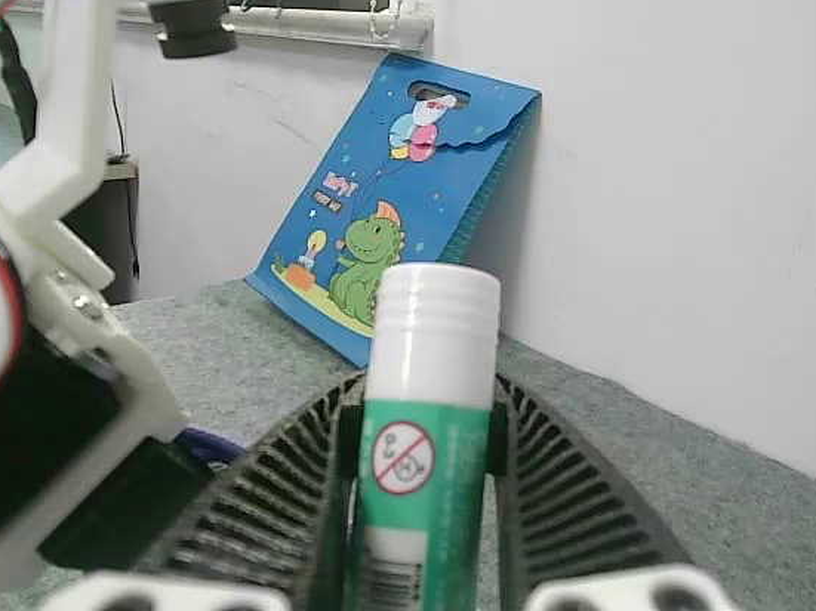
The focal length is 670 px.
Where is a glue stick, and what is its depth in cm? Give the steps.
Pixel: (431, 373)
Edges: (362, 434), (485, 445)
Apparent span = √((485 − 362)² + (445 − 434)²) = 123 px
Actual span ≈ 2.0 cm
Depth = focal length × actual span / apparent span = 670 × 2.0 / 123 = 10.9 cm
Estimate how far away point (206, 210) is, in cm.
101.4
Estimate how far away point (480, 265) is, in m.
0.62
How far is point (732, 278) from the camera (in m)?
0.47
